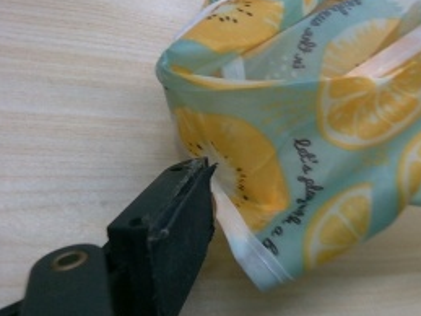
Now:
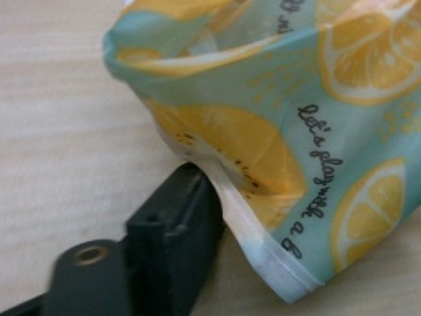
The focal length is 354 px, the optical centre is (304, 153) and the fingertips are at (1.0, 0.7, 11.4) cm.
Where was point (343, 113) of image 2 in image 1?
[330, 151]
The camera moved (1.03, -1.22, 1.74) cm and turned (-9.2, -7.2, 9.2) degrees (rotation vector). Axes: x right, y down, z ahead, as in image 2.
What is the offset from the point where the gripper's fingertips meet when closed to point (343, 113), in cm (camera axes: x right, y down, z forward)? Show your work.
Same point in image 1: (330, 151)
Lens distortion: small
Corrected for the turn = (330, 151) rotated by (9.2, 7.2, -9.2) degrees = (371, 85)
Parallax in x = 371 - 343 = 28 px
Pixels from centre = 371 - 304 = 67 px
Depth = (focal length * move right - pixels from centre * move ahead) / parallax = (354 * 1.03 - 67 * 1.74) / 28 = (364.62 - 116.58) / 28 = 248.04 / 28 = 8.9 cm
Right of the camera = (x - centre x) * depth / focal length = (343 - 304) * 8.9 / 354 = 1.0 cm
Down from the camera = (y - centre y) * depth / focal length = (113 - 153) * 8.9 / 354 = -1.0 cm
From the fingertips = (right, down, depth) - fingertips = (1.0, -1.0, 8.9) - (1.0, 0.7, 11.4) = (0.0, -1.7, -2.5) cm
Would closing now pinch that exact spot? no
